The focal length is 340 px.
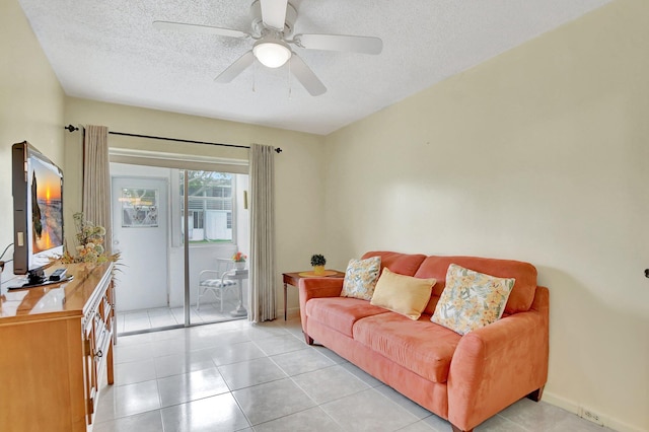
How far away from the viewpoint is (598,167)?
2.11 metres

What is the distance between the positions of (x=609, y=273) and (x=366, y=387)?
71.4 inches

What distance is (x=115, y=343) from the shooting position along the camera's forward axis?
357 centimetres

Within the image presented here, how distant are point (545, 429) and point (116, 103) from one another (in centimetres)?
470

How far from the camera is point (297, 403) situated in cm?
238

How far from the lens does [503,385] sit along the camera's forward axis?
79.9 inches

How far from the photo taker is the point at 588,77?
2162mm

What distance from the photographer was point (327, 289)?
3.57 metres

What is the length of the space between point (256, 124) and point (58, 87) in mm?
2067

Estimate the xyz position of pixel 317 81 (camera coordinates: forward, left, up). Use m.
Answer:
(2.45, 0.05, 0.98)

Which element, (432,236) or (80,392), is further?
(432,236)

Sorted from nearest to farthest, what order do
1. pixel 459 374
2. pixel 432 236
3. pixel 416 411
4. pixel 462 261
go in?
pixel 459 374, pixel 416 411, pixel 462 261, pixel 432 236

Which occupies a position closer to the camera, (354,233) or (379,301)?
(379,301)

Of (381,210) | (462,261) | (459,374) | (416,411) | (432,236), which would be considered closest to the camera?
(459,374)

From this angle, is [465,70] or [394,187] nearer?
[465,70]

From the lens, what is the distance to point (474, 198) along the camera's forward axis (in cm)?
287

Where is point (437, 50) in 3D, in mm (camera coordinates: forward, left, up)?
(2572, -868, 1272)

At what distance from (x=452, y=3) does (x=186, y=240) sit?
369 centimetres

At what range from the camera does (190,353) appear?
3299mm

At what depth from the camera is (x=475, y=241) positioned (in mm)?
2852

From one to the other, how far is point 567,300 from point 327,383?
184 cm

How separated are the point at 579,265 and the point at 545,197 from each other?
0.50 meters

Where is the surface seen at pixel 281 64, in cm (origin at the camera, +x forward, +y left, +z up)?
(209, 27, 94)
